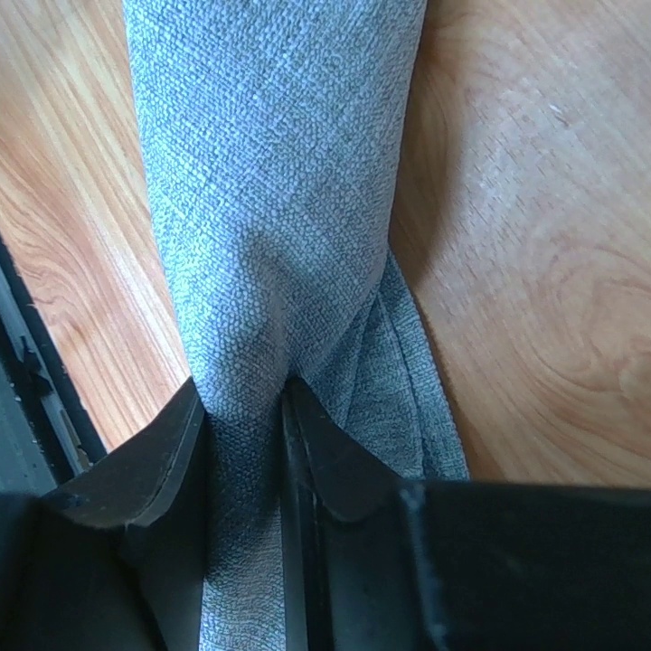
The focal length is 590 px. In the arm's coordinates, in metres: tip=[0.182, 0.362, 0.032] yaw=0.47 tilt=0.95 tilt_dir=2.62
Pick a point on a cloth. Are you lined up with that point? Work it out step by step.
Cloth: at (269, 78)
Where the gripper would land if lowered vertically: (282, 377)
Error right in the image ~ 0.020 m, ignoring height (the point only appears left of the landing spot because of the viewpoint)
Error up in the image ~ 0.071 m
Image right, in the arm's axes = (cos(yaw), sin(yaw)) = (cos(0.47), sin(0.47)) = (0.892, 0.453)
Image up, in the arm's axes = (-sin(yaw), cos(yaw)) = (-0.453, 0.892)
Move = error right * image right + error up * image up = 0.020 * (0.892, 0.453) + 0.071 * (-0.453, 0.892) = (-0.014, 0.072) m
Goal = tip + move = (0.182, 0.362) + (-0.014, 0.072) = (0.168, 0.434) m
Distance to move = sqrt((-0.014)**2 + 0.072**2) = 0.073 m
Lined up (within 0.02 m)? 0.073 >= 0.02, so no
